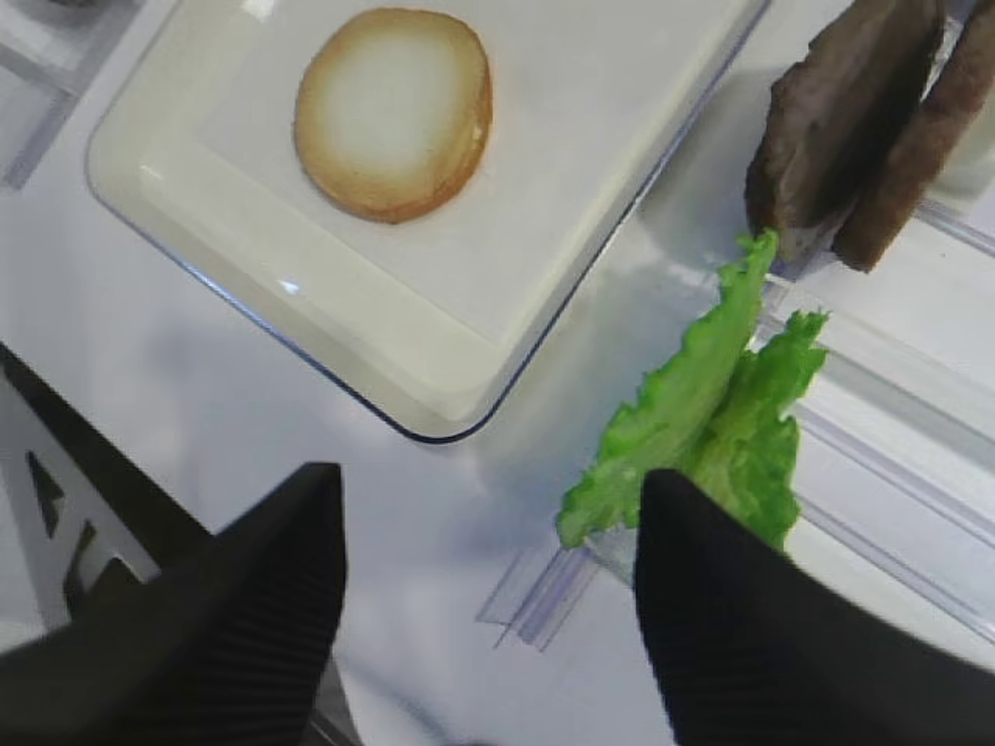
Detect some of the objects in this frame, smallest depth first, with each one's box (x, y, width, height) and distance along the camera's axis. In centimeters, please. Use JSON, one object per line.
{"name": "green lettuce leaf", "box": [557, 232, 220, 315], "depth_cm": 20.2}
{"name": "brown meat patty", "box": [746, 0, 199, 260], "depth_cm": 21.9}
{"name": "green lettuce leaf", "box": [678, 312, 149, 237], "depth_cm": 22.0}
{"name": "clear plastic holder", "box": [479, 3, 516, 645], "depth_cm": 27.9}
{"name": "white tray", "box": [89, 0, 676, 440], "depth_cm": 33.6}
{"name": "bread bun", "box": [294, 8, 197, 216], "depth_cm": 33.7}
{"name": "clear plastic holder", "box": [0, 0, 140, 188], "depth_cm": 43.0}

